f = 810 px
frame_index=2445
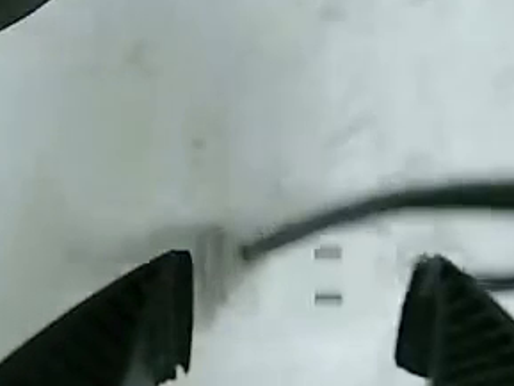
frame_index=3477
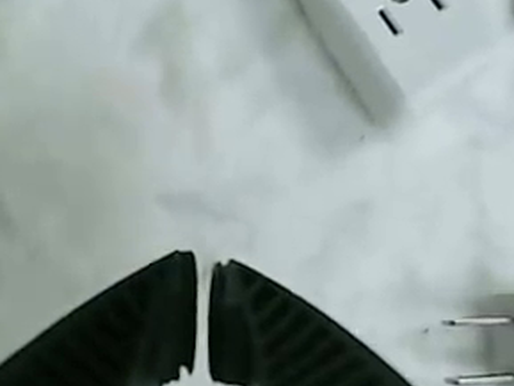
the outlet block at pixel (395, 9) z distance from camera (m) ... 0.17
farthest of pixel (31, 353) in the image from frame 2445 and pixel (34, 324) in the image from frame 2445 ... pixel (34, 324) in the image from frame 2445
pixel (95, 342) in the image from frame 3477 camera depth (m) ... 0.11
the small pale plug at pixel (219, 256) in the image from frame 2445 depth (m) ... 0.23
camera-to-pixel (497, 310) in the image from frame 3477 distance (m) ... 0.18
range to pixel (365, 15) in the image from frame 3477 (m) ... 0.17
